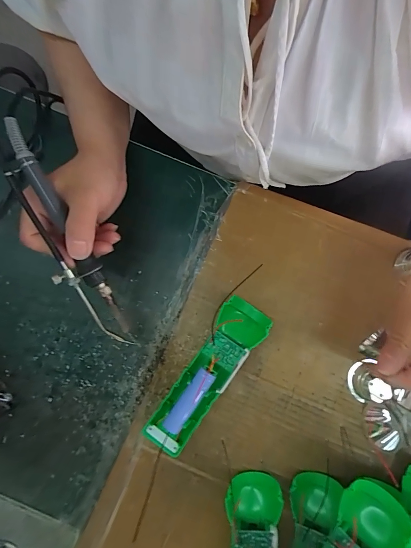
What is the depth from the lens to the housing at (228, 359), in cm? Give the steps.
Edge pixels: (255, 306), (152, 443)
Actual span across the line of sight ≈ 16.8 cm
Span in the image = √((255 - 152)² + (443 - 306)²) = 171 px
Focal length ≈ 310 px
Depth = focal length · actual span / span in the image = 310 · 16.8 / 171 = 30.5 cm
